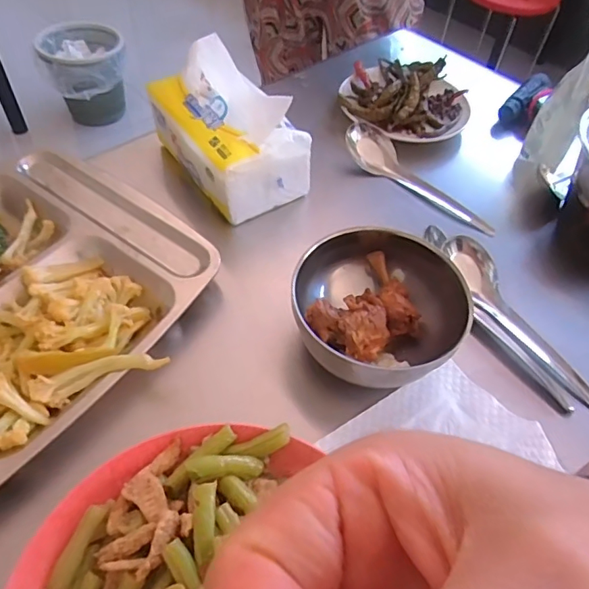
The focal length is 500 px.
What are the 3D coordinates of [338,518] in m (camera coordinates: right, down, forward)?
(0.009, 0.044, 0.097)

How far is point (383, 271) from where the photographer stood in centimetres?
37.8

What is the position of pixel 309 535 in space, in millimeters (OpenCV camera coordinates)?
(3, 45, 94)

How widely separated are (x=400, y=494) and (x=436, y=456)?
12 mm

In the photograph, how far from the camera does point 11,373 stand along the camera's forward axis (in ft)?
1.07

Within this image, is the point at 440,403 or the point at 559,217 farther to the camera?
the point at 559,217

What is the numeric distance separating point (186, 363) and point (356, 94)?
14.56 inches

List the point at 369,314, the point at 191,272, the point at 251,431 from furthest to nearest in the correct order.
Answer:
1. the point at 191,272
2. the point at 369,314
3. the point at 251,431

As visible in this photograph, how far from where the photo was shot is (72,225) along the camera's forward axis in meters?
0.41

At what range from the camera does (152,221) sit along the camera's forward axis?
414mm

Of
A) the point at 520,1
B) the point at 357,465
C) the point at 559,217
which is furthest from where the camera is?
the point at 520,1

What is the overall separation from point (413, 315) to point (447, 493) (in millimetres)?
272

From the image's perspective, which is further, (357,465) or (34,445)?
(34,445)

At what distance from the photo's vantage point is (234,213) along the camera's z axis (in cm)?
43.8

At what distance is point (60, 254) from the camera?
38.5cm

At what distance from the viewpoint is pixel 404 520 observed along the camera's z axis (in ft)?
0.31

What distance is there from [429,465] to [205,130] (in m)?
0.38

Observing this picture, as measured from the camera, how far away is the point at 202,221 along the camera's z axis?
490 millimetres

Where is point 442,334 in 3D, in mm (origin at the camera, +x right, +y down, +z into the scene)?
(110, 30, 368)

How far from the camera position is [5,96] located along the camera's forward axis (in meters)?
1.56

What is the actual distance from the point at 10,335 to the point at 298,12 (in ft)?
2.94

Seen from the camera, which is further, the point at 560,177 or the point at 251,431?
the point at 560,177

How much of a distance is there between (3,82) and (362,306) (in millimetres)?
1702
